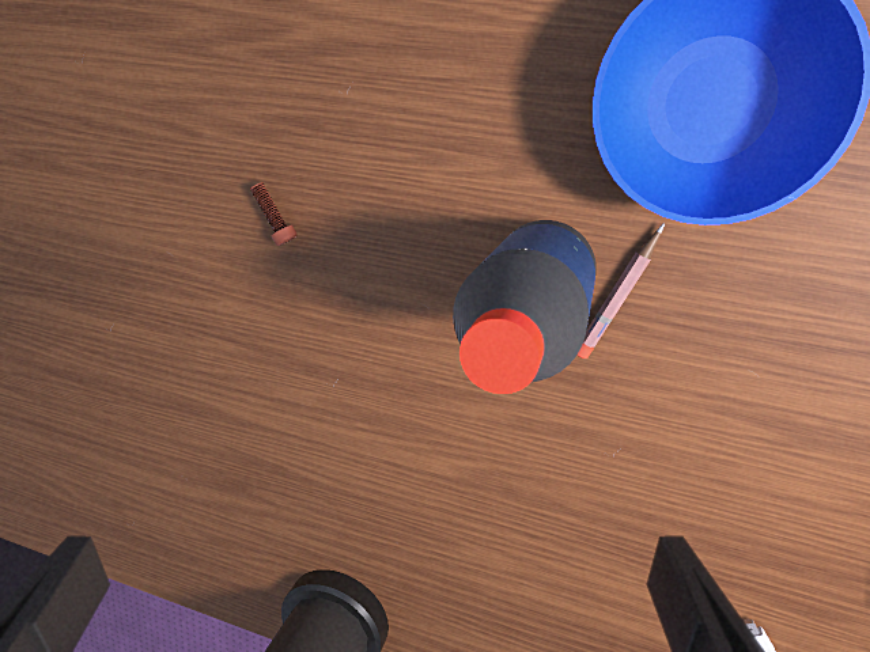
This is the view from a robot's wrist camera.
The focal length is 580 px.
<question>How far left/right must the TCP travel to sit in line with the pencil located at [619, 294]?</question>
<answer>Roughly 11 cm right for the pencil located at [619, 294].</answer>
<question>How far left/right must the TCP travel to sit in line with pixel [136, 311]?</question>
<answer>Roughly 22 cm left for pixel [136, 311].</answer>
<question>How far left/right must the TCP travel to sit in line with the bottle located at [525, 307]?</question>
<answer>Roughly 5 cm right for the bottle located at [525, 307].</answer>
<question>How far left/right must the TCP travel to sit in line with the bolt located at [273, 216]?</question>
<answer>Roughly 9 cm left for the bolt located at [273, 216].</answer>
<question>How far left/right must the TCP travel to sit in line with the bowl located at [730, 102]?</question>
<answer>Roughly 16 cm right for the bowl located at [730, 102].</answer>
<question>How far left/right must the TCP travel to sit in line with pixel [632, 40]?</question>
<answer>Roughly 10 cm right for pixel [632, 40].</answer>
